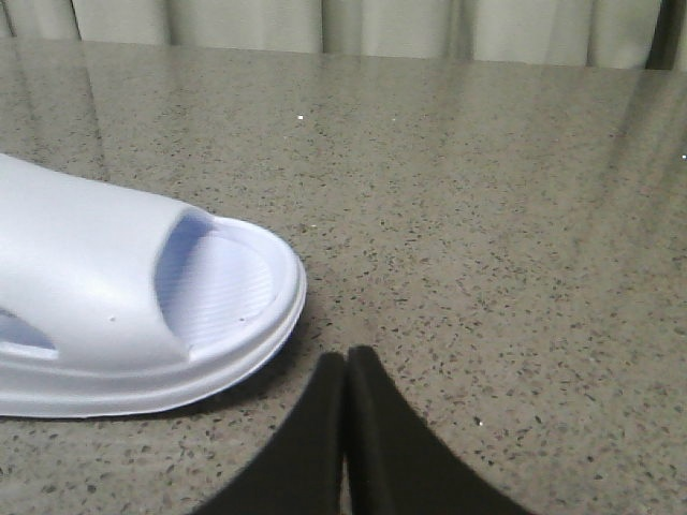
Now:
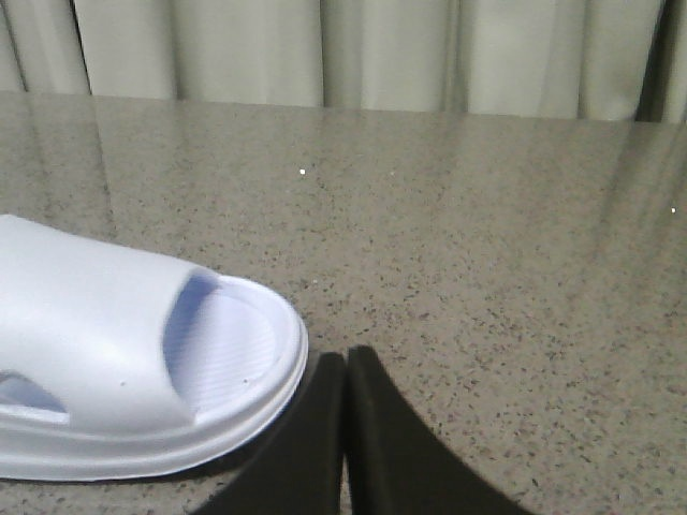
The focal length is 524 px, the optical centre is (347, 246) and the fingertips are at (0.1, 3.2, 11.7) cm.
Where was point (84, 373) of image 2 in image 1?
[73, 310]
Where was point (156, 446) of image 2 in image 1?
[150, 383]
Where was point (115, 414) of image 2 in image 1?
[106, 351]
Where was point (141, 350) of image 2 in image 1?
[131, 288]
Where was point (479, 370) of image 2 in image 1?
[482, 312]
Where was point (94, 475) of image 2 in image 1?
[87, 412]
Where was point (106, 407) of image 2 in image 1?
[97, 343]
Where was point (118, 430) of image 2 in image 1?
[110, 367]
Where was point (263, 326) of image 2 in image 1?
[260, 267]
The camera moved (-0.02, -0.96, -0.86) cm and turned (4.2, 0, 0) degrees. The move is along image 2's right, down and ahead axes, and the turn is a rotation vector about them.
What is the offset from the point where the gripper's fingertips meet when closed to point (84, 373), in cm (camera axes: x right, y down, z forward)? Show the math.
Same point in image 1: (73, 310)
Lens distortion: small
Without the rotation = (73, 310) rotated by (-4.2, 0, 0) degrees = (70, 349)
Parallax in y = 349 − 373 = -24 px
Pixels from centre = 349 − 246 = 103 px
Depth = (focal length × move down − pixels from centre × move ahead) / parallax = (524 × (-0.96) − 103 × (-0.86)) / (-24) = (-503.04 − (-88.58)) / (-24) = -414.46 / (-24) = 17.3 cm
Right of the camera ≈ -8.5 cm
Down from the camera ≈ 4.1 cm
Offset = (right, down, depth) − fingertips = (-8.5, 4.1, 17.3) − (0.1, 3.2, 11.7) = (-8.6, 0.9, 5.6) cm
Between the fingers? no
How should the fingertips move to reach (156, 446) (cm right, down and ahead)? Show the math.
Same point in image 1: (150, 383)
Lens distortion: small
Without the rotation = (150, 383) rotated by (-4.2, 0, 0) degrees = (146, 425)
Parallax in y = 425 − 446 = -21 px
Pixels from centre = 425 − 246 = 179 px
Depth = (focal length × move down − pixels from centre × move ahead) / parallax = (524 × (-0.96) − 179 × (-0.86)) / (-21) = (-503.04 − (-153.94)) / (-21) = -349.1 / (-21) = 16.6 cm
Right of the camera = (x − centre x) × depth / focal length = (156 − 347) × 16.6 / 524 = -6.1 cm
Down from the camera = (y − centre y) × depth / focal length = (446 − 246) × 16.6 / 524 = 6.3 cm
Offset = (right, down, depth) − fingertips = (-6.1, 6.3, 16.6) − (0.1, 3.2, 11.7) = (-6.2, 3.1, 4.9) cm
Between the fingers? no
